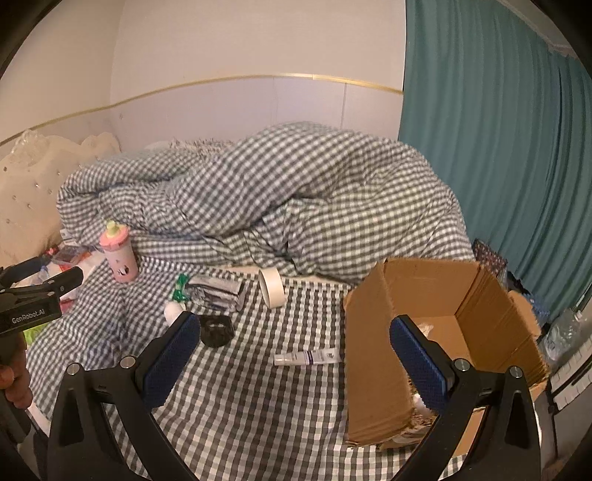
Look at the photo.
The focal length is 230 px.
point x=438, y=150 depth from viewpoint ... 1128 mm.
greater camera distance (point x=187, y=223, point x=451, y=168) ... Point x=451, y=168.
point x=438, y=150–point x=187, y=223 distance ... 1412 mm.
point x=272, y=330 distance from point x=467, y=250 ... 507 mm.
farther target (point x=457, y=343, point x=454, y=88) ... Point x=454, y=88.
